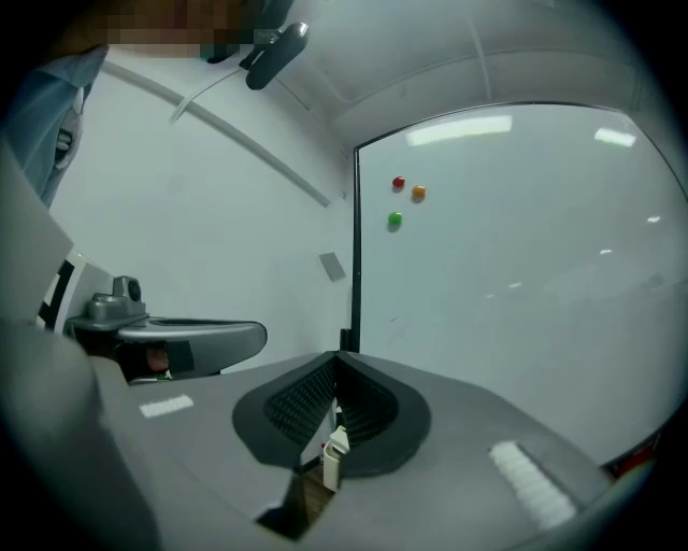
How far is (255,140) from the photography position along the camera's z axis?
2.600 ft

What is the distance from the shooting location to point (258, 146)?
82.8 centimetres

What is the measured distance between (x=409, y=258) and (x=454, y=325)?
0.138 metres

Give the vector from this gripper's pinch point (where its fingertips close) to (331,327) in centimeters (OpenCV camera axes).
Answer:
(-7.8, 33.4, 102.1)

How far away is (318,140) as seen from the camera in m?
1.315

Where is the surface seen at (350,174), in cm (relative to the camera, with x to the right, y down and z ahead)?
(7.9, -105.0, 156.9)

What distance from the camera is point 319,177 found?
1262mm

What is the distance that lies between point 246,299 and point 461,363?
0.844 metres

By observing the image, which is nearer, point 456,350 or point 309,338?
point 456,350

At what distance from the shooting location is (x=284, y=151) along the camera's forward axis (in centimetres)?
97.7

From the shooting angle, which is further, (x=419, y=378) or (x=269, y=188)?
(x=269, y=188)

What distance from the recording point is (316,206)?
1264 mm

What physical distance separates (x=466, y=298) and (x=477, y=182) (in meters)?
0.231

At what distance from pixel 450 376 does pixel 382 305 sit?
165mm

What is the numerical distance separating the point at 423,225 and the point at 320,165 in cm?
139.3

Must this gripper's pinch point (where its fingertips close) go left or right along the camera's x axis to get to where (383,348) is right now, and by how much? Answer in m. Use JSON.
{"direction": "right", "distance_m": 0.077}

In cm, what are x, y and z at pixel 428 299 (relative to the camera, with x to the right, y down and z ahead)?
(14.1, 4.3, 25.0)

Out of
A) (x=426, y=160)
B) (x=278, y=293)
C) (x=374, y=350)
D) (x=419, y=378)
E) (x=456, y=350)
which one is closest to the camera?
(x=419, y=378)

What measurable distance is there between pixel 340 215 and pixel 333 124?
1.180 meters

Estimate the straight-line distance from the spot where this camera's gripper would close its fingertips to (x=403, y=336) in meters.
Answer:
0.192

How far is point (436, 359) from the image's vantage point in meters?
0.216

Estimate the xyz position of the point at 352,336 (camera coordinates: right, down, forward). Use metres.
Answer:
(0.017, 0.122, 0.305)

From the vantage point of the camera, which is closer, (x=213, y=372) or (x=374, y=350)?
(x=213, y=372)

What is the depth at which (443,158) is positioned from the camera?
0.957 ft

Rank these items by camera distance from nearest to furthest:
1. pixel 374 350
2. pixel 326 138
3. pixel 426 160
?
pixel 374 350, pixel 426 160, pixel 326 138

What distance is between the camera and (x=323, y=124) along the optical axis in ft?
4.572

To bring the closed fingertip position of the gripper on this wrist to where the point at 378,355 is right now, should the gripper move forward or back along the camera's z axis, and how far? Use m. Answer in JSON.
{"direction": "forward", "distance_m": 0.162}
